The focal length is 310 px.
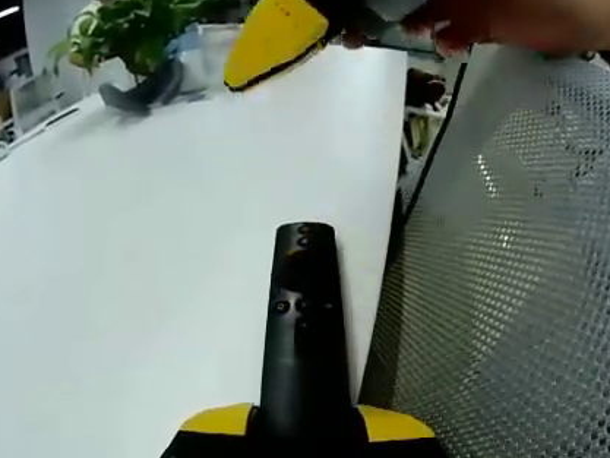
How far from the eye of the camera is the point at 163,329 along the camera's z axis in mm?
157

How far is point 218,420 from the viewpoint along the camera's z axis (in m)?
0.083

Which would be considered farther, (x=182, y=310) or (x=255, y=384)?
(x=182, y=310)

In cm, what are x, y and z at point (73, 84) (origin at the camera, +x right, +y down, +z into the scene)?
(-186.9, -121.8, 178.8)

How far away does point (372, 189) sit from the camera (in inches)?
10.09

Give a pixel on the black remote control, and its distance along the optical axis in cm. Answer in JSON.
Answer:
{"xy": [303, 344], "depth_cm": 11.6}

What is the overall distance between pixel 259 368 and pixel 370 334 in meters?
0.059

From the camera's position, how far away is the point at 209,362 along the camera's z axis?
142 mm

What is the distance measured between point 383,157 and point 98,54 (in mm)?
615

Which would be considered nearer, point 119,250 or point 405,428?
point 405,428

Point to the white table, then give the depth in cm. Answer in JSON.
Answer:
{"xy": [88, 271], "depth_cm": 19.3}

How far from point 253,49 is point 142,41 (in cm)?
57.2

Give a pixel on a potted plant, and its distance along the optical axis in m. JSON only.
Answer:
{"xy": [138, 29], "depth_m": 0.457}

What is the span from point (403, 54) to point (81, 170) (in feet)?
3.688

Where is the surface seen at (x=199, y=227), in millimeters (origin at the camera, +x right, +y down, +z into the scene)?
(-80, -2, 227)

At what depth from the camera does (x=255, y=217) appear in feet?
0.765

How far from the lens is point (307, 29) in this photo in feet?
0.324

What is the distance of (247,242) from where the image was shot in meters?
0.212

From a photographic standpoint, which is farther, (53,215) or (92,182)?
(92,182)

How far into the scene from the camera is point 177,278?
0.614 feet
